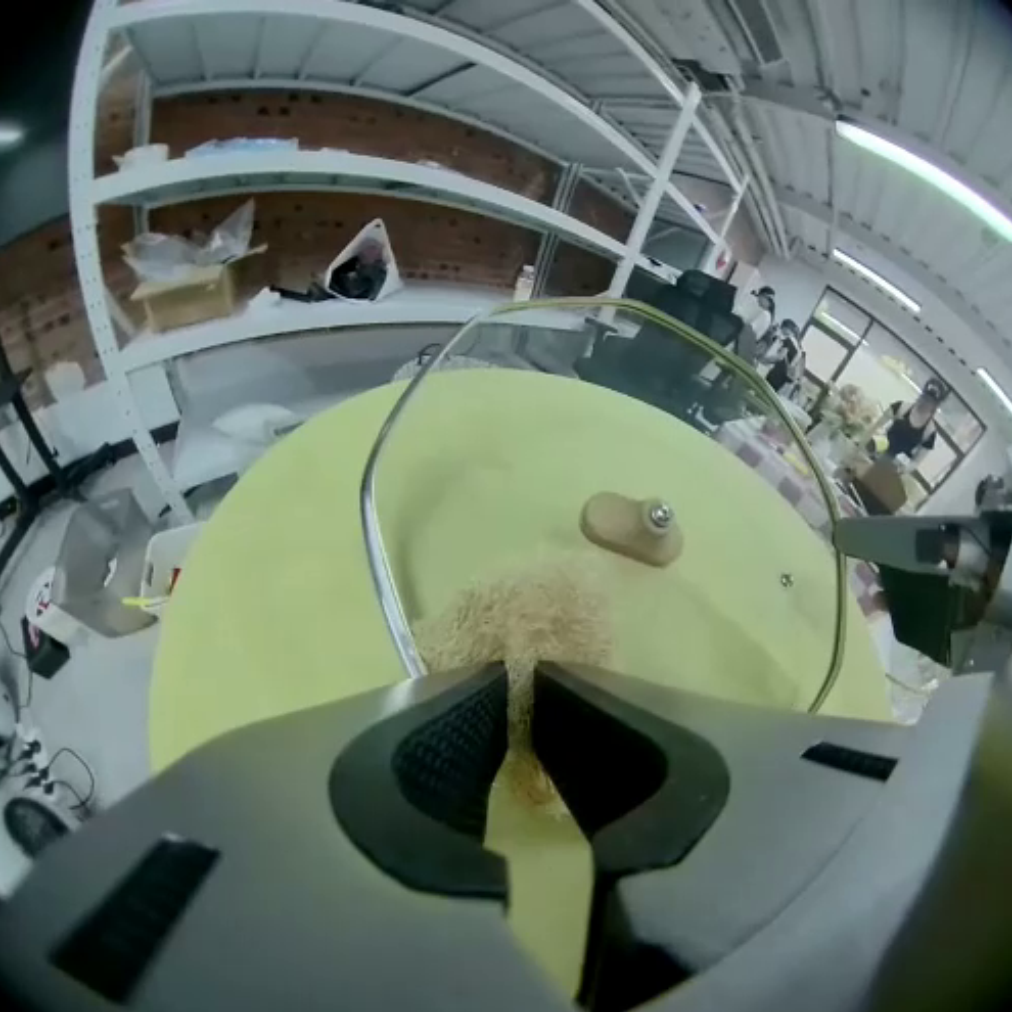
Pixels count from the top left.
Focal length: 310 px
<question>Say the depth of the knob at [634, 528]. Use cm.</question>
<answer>around 18.3 cm</answer>
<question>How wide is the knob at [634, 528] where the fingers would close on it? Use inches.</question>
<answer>around 1.5 in</answer>
